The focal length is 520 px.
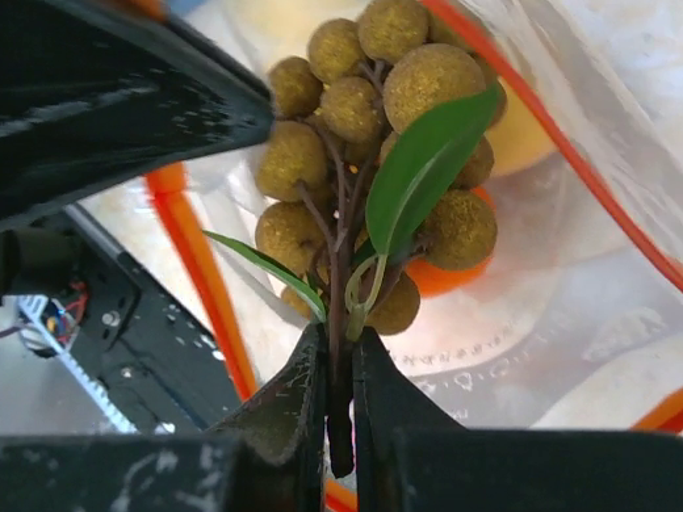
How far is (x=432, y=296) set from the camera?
1.106ft

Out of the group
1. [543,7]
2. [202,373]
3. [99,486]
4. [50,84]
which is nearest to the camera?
[99,486]

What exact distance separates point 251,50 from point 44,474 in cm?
42.4

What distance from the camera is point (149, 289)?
45.8 cm

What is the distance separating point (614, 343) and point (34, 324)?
1.714 feet

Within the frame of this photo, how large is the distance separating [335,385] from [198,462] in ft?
0.21

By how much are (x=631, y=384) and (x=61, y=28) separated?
306 mm

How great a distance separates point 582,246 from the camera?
29.6 centimetres

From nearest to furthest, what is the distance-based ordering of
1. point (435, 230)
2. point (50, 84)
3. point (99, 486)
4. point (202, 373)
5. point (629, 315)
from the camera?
point (99, 486) < point (50, 84) < point (435, 230) < point (629, 315) < point (202, 373)

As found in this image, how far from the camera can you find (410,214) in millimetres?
134

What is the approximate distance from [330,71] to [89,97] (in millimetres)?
96

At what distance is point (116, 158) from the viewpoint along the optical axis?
4.93 inches

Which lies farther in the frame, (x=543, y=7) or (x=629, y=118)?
(x=543, y=7)

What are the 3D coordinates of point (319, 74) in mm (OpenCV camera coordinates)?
(-8, -67, 191)

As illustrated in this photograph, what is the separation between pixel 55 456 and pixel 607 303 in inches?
12.11

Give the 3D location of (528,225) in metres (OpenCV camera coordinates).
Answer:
(0.115, -0.019, 0.311)

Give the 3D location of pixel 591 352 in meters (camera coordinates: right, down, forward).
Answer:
(0.145, 0.056, 0.292)

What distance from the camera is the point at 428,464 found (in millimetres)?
33

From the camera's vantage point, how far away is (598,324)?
0.953 feet

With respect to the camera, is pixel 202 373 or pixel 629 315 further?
pixel 202 373

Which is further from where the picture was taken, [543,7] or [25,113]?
[543,7]

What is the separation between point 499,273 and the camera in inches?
12.53

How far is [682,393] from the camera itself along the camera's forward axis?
10.54 inches
